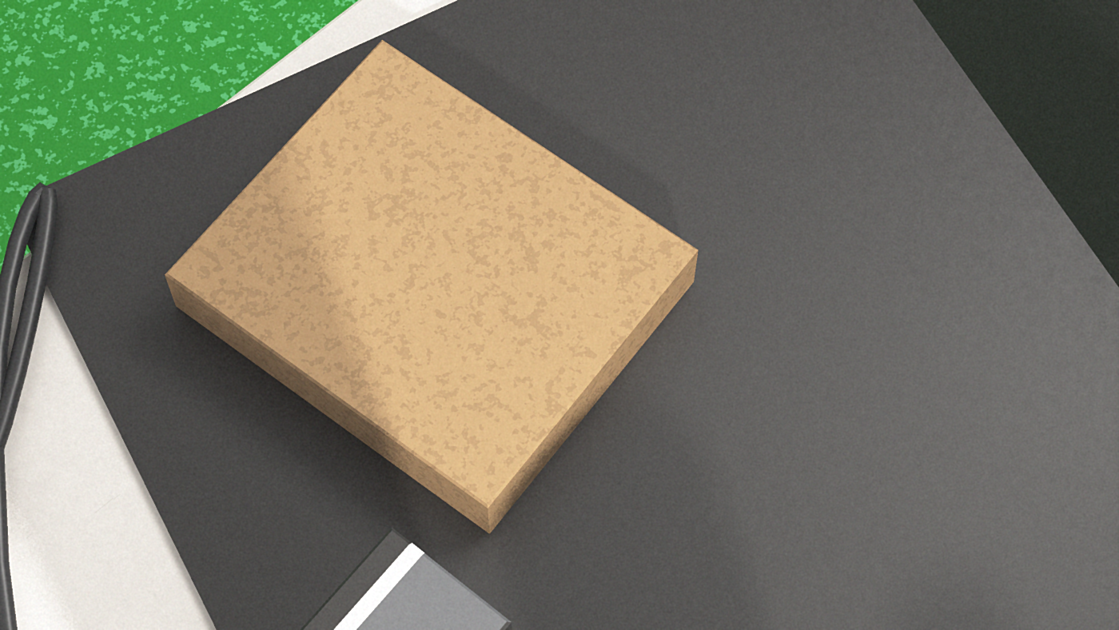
What's the depth of the box at (434, 282) in this frame? I need it in centimeters.
Answer: 72.0cm
What's the depth of the spot at pixel (167, 69) in this frame? I need it in centimeters.
Answer: 156.4cm
What's the depth of the spot at pixel (405, 360) in this frame? I need it in centimeters.
Answer: 70.9cm
What's the depth of the spot at pixel (557, 221) in this frame? I need it in centimeters.
Answer: 73.0cm
What's the depth of the spot at pixel (484, 249) in this frame? I need it in centimeters.
Answer: 72.6cm
What's the depth of the spot at pixel (436, 88) in this frame? I need it in centimeters.
Answer: 75.2cm
